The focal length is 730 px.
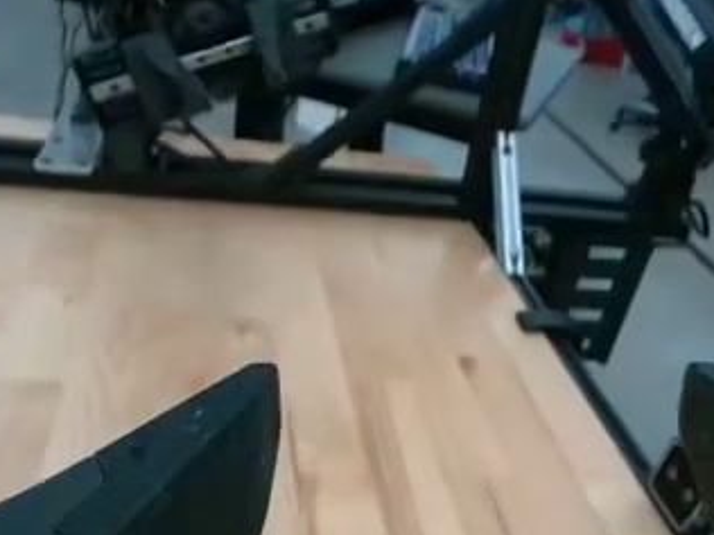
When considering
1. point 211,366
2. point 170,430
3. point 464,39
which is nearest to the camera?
point 170,430

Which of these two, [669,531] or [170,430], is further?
[669,531]

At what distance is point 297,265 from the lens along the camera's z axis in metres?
0.663

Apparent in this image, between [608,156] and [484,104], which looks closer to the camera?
[484,104]

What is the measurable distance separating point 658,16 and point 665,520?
1.979 ft

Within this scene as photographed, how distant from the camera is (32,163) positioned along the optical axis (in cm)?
71.6

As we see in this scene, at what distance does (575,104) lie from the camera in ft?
15.027

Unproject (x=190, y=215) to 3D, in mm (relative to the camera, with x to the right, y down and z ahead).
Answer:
(-156, -49, 713)

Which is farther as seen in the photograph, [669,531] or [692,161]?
[692,161]

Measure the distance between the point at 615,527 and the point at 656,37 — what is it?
0.601 m

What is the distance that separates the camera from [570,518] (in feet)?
1.448

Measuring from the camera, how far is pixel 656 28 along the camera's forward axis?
2.702ft

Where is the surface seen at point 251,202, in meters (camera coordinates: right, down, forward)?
(-0.104, -0.066, 0.755)

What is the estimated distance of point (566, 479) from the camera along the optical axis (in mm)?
469

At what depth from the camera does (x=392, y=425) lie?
1.616ft

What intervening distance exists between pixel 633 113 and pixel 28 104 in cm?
334.5

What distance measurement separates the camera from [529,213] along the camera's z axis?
81.1cm

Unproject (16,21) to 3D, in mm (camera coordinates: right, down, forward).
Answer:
(-1795, -1306, 4041)

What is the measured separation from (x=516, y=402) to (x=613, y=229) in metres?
0.375

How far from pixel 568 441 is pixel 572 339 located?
147 mm

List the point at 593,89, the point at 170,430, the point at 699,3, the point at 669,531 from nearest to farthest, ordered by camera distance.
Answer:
the point at 170,430
the point at 669,531
the point at 699,3
the point at 593,89

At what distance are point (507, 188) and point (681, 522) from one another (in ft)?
1.303

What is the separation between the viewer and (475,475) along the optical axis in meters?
0.462
